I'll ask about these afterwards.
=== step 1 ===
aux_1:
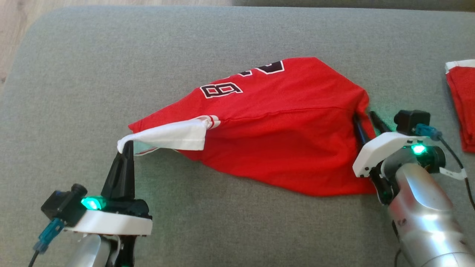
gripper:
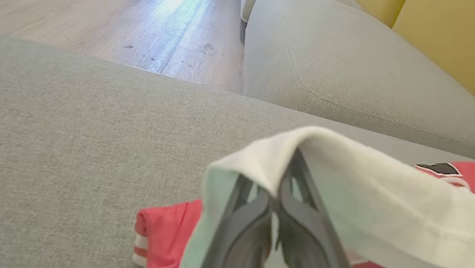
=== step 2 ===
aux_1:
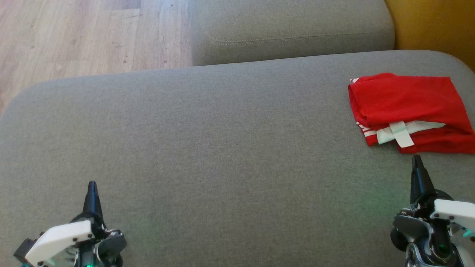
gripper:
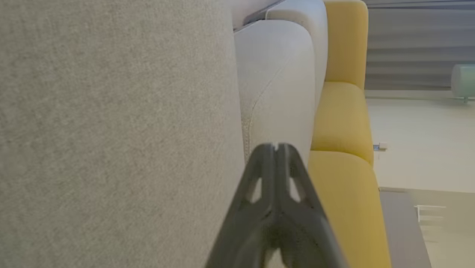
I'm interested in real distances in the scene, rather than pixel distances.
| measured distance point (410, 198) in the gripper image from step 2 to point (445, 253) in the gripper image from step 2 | 329 mm. |
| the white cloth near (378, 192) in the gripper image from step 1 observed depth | 111 mm. |
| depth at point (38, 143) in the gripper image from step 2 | 141 mm. |
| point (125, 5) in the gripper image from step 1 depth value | 1710 mm. |
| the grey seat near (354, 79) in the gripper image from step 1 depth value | 643 mm. |
